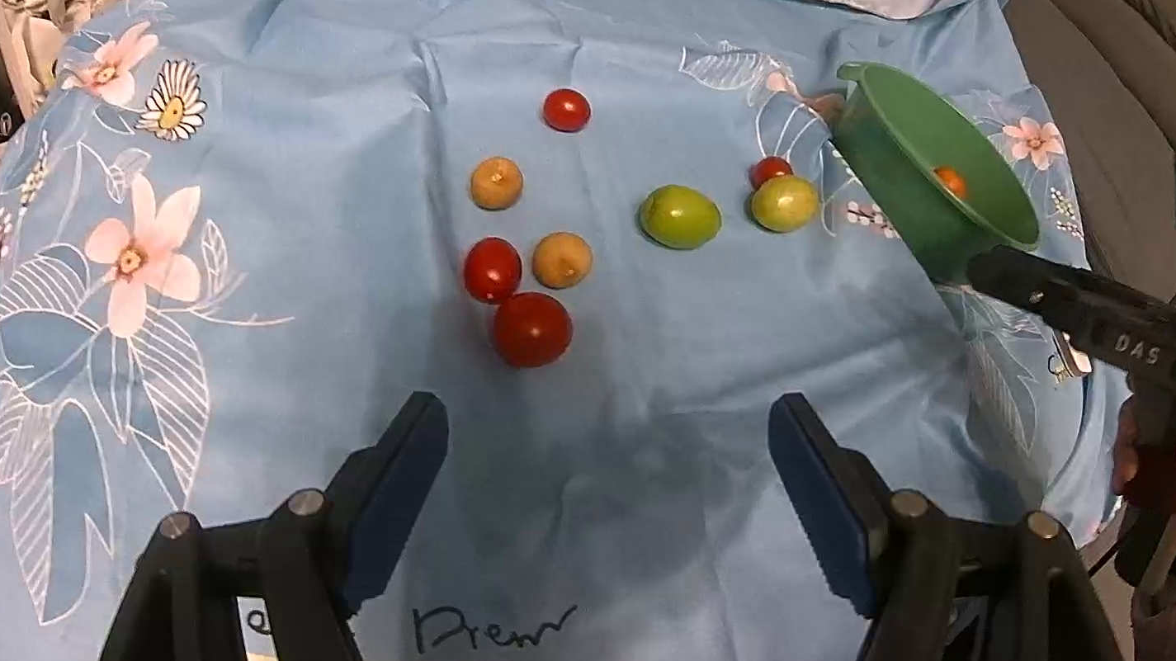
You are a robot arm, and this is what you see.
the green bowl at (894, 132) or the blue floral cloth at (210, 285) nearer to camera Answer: the blue floral cloth
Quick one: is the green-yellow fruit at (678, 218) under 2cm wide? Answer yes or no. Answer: no
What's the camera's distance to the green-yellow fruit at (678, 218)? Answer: 25.4cm
